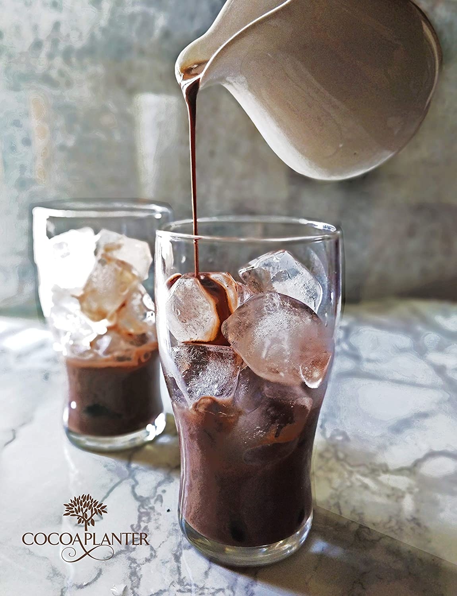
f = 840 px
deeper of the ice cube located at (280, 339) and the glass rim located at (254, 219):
The glass rim.
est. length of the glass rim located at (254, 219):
7.7 cm.
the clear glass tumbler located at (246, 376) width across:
6.5 cm.
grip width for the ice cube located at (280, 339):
4.2 cm.
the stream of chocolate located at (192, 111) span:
8.7 cm.
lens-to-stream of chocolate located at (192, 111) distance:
35.7 cm.
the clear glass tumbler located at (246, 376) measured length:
13.9 cm.
